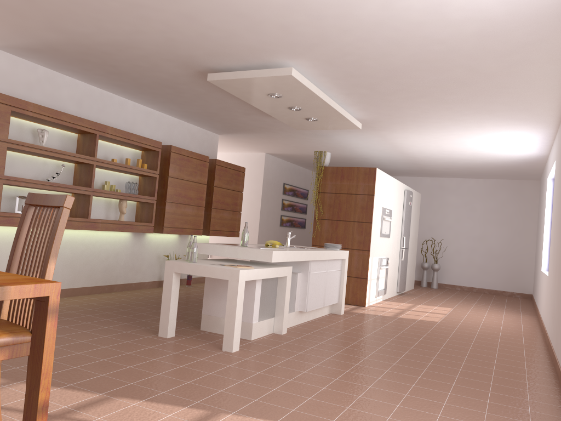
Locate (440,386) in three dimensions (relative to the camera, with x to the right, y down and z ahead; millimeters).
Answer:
(1114, 1225, 3390)

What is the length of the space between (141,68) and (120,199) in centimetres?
175

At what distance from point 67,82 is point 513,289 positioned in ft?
30.7

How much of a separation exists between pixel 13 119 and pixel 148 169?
73.0 inches

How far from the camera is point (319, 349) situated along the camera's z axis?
4157 mm

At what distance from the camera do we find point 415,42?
12.1 ft

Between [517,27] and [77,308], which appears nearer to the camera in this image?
[517,27]

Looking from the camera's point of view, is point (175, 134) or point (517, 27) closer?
point (517, 27)

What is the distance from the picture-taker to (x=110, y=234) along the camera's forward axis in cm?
617

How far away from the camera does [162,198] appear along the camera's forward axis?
657 centimetres

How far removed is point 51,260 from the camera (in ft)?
6.63

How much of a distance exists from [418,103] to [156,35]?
287cm

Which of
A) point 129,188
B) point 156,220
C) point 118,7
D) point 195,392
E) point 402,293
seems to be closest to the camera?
point 195,392

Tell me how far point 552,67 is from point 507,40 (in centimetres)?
73

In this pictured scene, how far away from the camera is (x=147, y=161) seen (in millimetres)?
6428

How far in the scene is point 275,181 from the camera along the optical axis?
10248 millimetres

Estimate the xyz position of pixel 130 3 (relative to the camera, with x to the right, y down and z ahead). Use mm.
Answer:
(-1069, -1471, 3455)

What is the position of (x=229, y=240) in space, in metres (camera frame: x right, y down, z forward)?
(-1.05, 0.62, 9.97)

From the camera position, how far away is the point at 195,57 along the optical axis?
4461 mm

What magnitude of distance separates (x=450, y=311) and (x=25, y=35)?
636 cm

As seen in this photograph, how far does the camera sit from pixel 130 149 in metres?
6.29

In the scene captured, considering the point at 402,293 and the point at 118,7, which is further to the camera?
the point at 402,293

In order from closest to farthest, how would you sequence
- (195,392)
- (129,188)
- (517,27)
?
(195,392) < (517,27) < (129,188)
